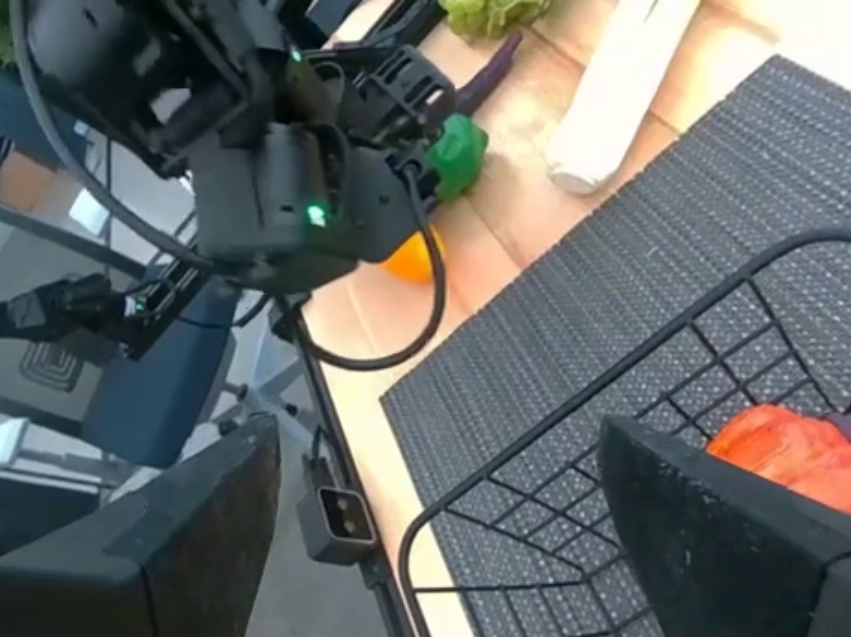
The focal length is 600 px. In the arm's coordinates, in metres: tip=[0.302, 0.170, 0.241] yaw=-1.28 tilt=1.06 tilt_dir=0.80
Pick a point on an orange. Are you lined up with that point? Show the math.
Orange: at (409, 266)
Going straight down, the gripper lands at: (775, 573)
Error right in the picture ~ -0.196 m
Error up in the picture ~ 0.253 m
Picture right, in the arm's axes = (cos(yaw), sin(yaw)) = (cos(-1.28), sin(-1.28)) = (0.287, -0.958)
Picture up, in the arm's axes = (-sin(yaw), cos(yaw)) = (0.958, 0.287)
Move = error right * picture right + error up * picture up = -0.196 * (0.287, -0.958) + 0.253 * (0.958, 0.287) = (0.186, 0.260) m
Goal = tip + move = (0.302, 0.170) + (0.186, 0.260) = (0.488, 0.430) m
Length of the move = sqrt(0.186**2 + 0.260**2) = 0.320 m
Lined up (within 0.02 m)? 0.320 >= 0.02, so no
